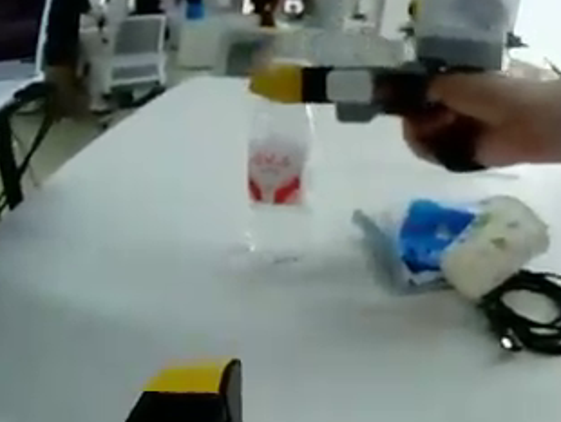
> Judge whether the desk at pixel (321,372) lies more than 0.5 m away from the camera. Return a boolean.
false
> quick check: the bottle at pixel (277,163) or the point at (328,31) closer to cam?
the bottle at pixel (277,163)
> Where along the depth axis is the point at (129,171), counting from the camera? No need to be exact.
0.52 m
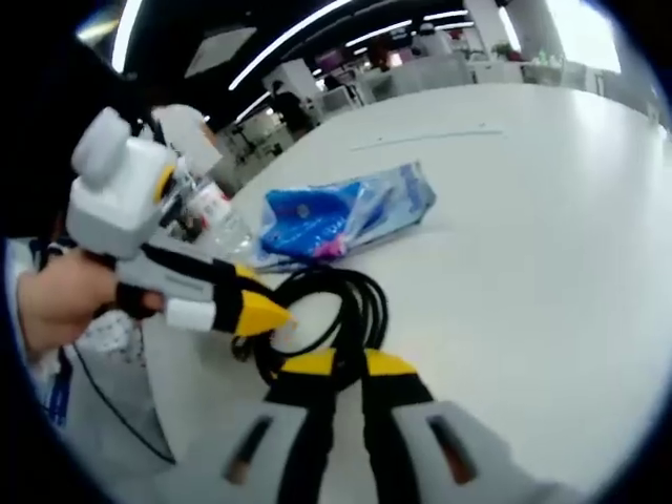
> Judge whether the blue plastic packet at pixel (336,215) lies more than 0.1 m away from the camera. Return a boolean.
true
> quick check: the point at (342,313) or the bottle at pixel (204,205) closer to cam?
the point at (342,313)
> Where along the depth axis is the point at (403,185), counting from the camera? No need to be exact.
0.21 m
